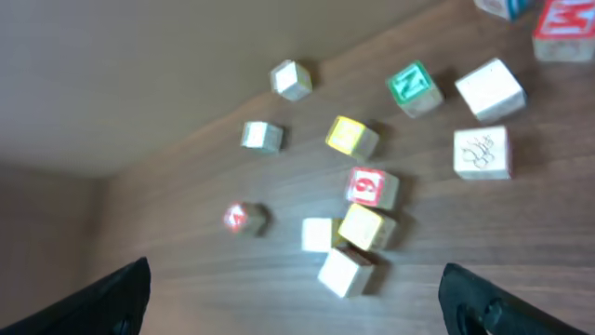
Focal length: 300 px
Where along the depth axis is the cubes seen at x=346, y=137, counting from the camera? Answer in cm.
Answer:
27.8 centimeters
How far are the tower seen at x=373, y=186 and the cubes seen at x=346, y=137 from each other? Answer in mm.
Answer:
55 millimeters
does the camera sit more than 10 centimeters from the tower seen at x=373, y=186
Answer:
yes
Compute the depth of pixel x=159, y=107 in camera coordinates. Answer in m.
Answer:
0.452 meters
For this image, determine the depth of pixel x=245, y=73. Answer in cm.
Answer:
37.8 centimeters
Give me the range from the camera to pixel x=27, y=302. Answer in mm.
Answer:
686 millimeters
